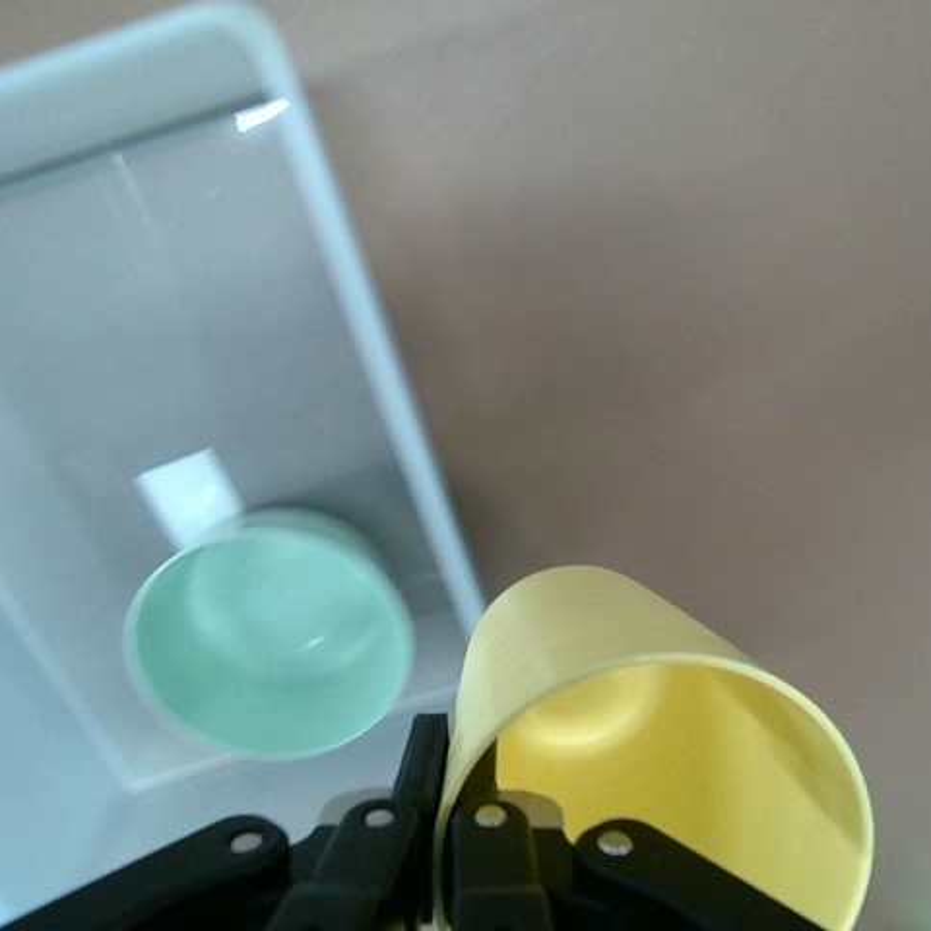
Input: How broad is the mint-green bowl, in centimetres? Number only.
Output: 12.2
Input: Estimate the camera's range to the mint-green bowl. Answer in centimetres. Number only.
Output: 38.2
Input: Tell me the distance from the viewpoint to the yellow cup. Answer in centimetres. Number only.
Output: 21.0
